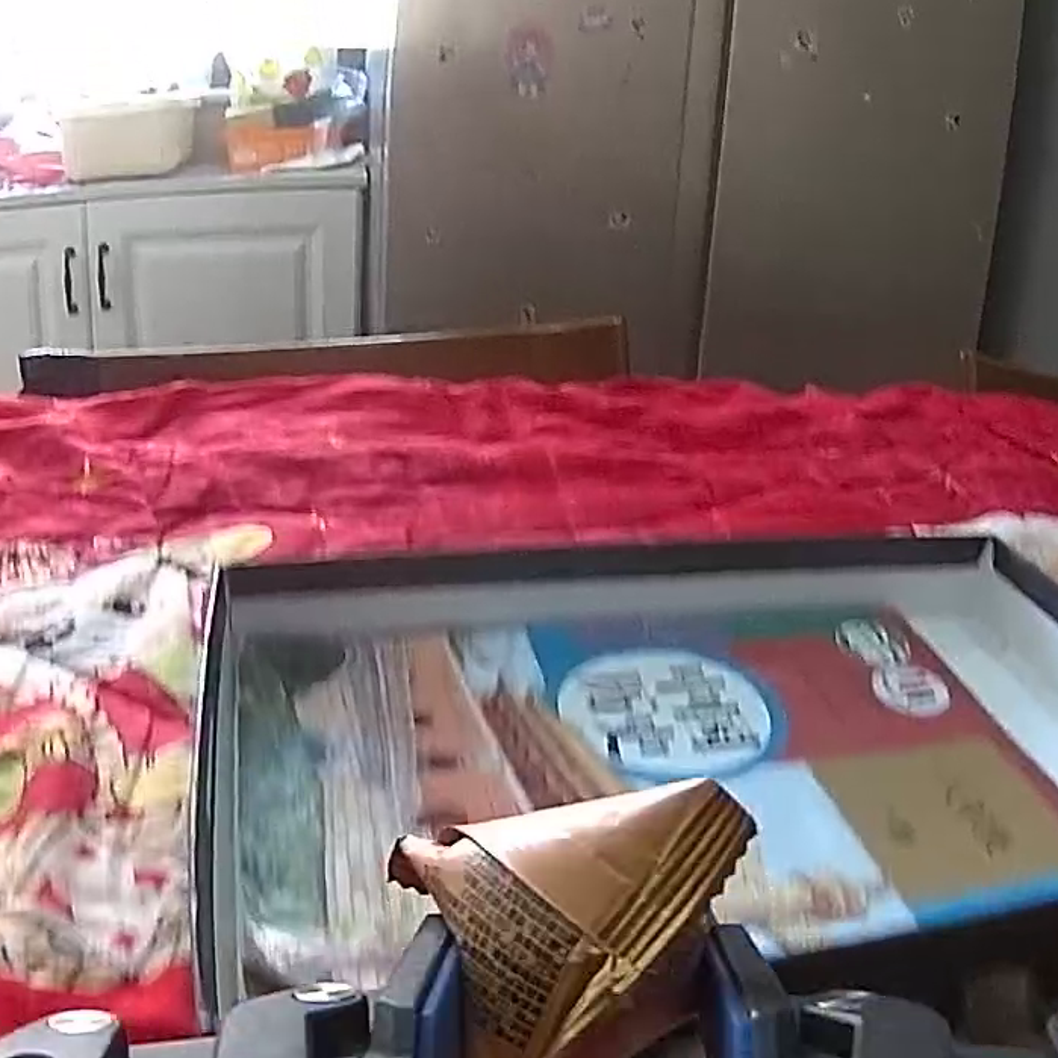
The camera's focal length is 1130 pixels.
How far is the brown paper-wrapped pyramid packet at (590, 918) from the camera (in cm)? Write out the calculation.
True size ~ 3.3 cm
Edges: (559, 807), (630, 1056)
Apparent size = sqrt((630 - 559)**2 + (1056 - 807)**2) = 259 px
Distance = focal length * true size / apparent size = 1130 * 3.3 / 259 = 14.4 cm
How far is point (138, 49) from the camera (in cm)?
179.0
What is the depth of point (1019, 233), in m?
1.575
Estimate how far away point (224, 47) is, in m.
1.794
